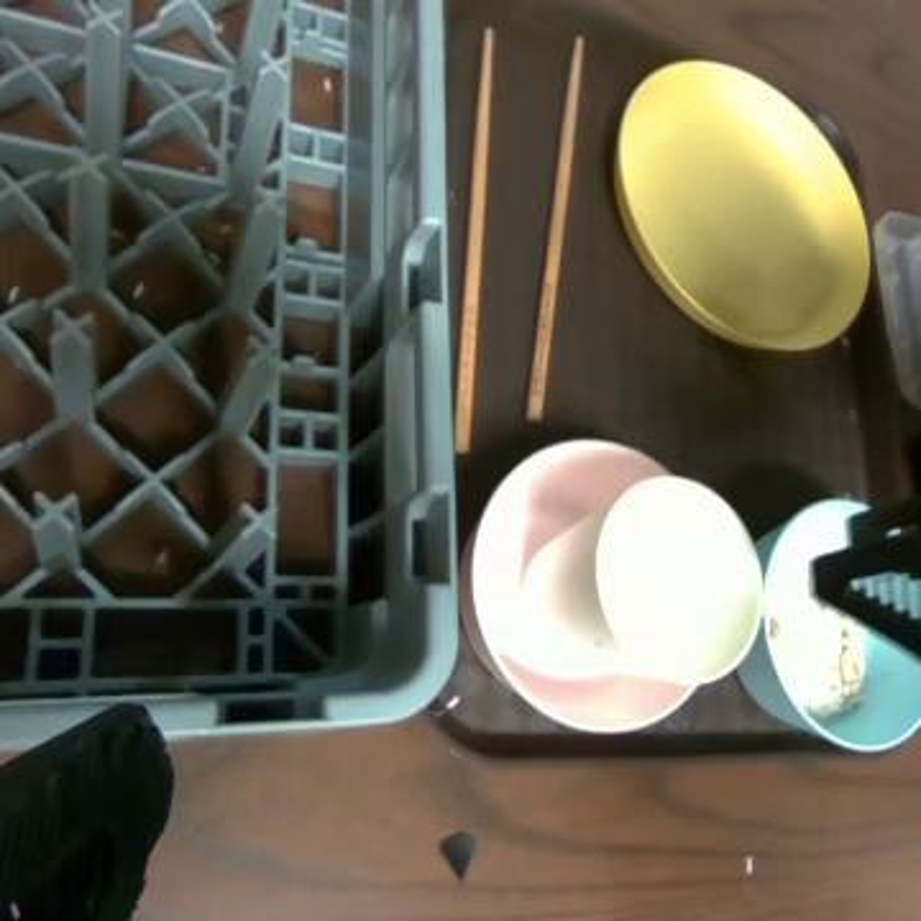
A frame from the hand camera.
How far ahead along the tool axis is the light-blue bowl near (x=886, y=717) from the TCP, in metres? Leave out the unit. 0.25
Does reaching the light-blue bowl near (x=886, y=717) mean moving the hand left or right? right
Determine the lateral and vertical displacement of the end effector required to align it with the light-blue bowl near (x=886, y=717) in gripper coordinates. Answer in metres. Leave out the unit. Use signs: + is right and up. 0.18, -0.23
